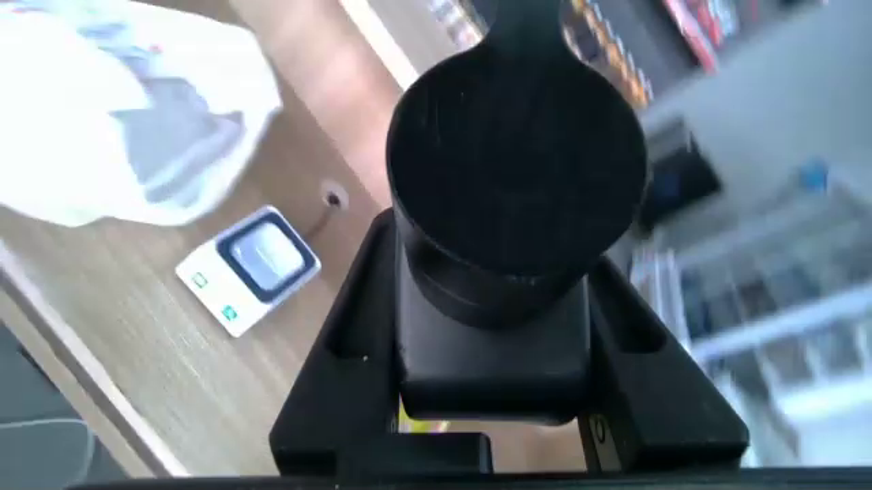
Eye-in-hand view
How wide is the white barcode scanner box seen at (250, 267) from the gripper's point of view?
About 121 mm
